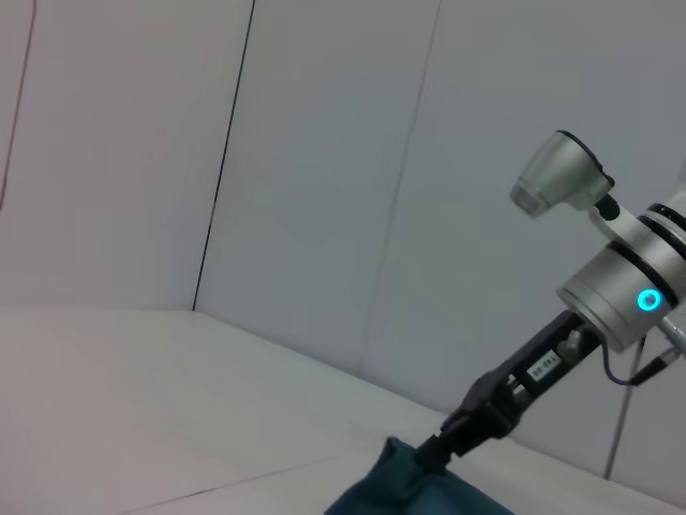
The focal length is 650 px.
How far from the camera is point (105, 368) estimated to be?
2.627 feet

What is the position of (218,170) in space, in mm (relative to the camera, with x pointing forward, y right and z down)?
(1222, -221, -172)

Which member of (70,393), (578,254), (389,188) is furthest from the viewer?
(389,188)

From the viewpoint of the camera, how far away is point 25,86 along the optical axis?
91.9 centimetres

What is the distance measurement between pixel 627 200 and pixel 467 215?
210mm

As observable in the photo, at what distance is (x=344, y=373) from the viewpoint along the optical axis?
1.027 meters

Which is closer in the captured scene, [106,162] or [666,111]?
[666,111]

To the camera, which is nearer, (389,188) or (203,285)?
(389,188)

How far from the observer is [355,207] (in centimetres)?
105.0

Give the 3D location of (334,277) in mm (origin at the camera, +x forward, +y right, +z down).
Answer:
(1065, -2, 25)

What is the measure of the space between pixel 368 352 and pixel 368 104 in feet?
1.297

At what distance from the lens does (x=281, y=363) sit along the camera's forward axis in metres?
1.001

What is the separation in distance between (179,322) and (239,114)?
1.311ft

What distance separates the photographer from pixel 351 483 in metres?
0.612

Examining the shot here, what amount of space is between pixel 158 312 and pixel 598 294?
32.92 inches

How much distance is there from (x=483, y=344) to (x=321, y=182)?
389mm

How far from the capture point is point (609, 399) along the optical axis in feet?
2.616

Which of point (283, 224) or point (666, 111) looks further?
point (283, 224)

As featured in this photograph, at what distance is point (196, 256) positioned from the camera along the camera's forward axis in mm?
1227

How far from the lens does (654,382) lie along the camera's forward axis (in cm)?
76.8

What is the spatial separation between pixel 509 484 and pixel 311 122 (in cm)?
67.0

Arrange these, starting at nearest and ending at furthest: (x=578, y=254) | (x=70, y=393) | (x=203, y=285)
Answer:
1. (x=70, y=393)
2. (x=578, y=254)
3. (x=203, y=285)

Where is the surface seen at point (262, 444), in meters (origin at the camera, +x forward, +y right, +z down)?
(0.662, -0.075, 0.185)
